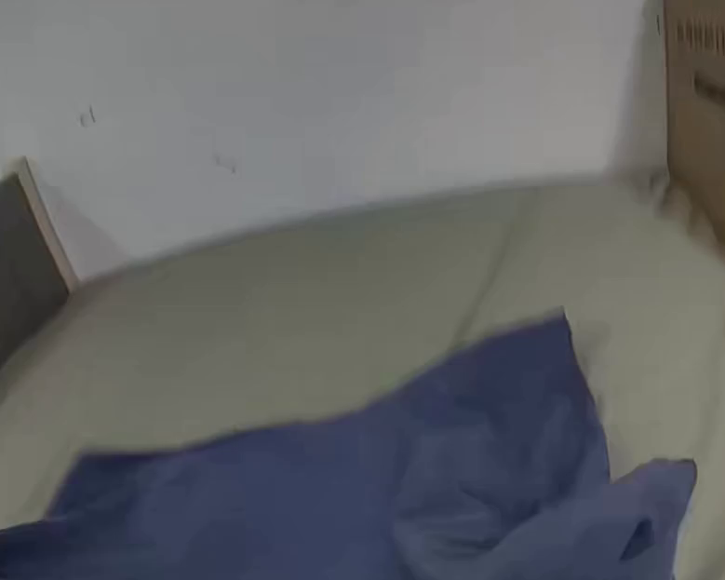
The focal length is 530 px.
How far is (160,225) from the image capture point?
1.297m

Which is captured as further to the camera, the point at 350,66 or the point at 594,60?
the point at 350,66

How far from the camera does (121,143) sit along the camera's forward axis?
3.973 ft

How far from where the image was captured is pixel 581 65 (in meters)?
0.909

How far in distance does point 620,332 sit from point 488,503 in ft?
0.890

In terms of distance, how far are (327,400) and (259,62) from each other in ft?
2.569

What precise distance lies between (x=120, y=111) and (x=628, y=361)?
1.205 meters

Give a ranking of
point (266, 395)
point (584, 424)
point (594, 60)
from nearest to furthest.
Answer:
point (584, 424)
point (266, 395)
point (594, 60)

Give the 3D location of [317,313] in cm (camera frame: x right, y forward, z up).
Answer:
(-6.4, 75.5, -3.1)

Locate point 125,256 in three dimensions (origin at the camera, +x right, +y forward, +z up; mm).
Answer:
(-641, 1367, 102)

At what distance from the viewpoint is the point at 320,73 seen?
1037mm

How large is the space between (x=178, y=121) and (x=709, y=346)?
113.4 centimetres

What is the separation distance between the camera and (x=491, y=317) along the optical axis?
0.611m

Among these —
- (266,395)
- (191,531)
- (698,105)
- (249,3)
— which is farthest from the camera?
(249,3)

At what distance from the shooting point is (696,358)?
0.443 meters

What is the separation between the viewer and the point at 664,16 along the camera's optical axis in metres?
0.803

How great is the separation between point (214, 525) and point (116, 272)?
1.070 m

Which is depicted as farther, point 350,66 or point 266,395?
point 350,66

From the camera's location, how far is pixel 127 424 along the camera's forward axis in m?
0.661

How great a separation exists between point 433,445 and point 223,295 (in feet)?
1.944

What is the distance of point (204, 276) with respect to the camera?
1.055m

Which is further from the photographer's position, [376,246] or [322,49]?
[322,49]

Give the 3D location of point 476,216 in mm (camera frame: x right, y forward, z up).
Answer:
(195, 916, 131)
